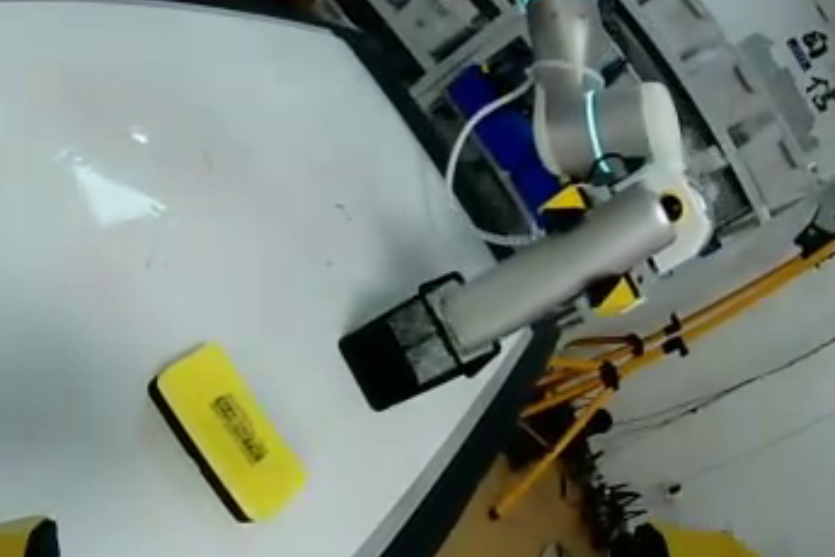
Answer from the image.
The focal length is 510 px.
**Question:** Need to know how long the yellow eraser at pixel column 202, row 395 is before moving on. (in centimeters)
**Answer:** ~11.0 centimetres.

